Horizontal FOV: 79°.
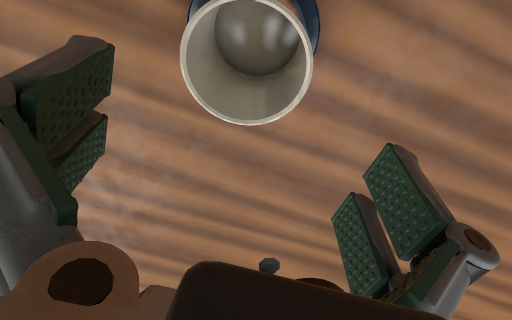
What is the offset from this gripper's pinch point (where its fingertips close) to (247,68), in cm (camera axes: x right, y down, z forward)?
(-0.2, -7.6, 14.2)

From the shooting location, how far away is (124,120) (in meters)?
0.329

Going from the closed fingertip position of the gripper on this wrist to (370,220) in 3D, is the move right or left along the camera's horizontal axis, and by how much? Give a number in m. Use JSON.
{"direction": "right", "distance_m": 0.055}

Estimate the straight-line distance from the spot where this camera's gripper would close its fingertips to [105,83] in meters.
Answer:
0.058

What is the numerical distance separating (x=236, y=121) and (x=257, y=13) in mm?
97

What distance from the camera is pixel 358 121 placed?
0.322 meters

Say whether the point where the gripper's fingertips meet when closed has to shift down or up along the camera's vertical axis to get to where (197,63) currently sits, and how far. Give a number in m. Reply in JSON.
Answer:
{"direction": "up", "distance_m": 0.062}

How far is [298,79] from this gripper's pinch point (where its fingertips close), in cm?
10.2

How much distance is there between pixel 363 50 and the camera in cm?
28.0

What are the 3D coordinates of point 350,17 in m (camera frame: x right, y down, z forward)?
(0.080, -0.121, 0.264)

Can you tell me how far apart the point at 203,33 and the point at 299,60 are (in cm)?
7.4

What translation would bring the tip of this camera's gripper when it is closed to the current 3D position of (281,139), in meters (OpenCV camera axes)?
(0.034, -0.017, 0.202)

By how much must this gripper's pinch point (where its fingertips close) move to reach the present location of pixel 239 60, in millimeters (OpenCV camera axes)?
(-9, -82, 138)

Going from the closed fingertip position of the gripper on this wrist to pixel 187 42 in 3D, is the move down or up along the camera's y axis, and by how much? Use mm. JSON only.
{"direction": "up", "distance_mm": 66}

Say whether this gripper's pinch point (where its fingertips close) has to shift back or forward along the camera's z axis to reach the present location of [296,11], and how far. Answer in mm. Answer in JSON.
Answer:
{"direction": "forward", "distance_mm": 59}

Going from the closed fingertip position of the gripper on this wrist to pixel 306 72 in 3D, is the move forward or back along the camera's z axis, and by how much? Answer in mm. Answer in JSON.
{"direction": "forward", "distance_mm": 59}

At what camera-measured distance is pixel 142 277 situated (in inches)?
19.61

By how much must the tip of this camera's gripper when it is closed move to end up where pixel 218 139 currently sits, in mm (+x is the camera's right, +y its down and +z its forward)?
(-35, -17, 204)

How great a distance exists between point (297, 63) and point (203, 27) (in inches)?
2.94

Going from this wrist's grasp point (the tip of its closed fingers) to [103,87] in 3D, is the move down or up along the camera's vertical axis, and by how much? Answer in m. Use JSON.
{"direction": "up", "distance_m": 0.021}
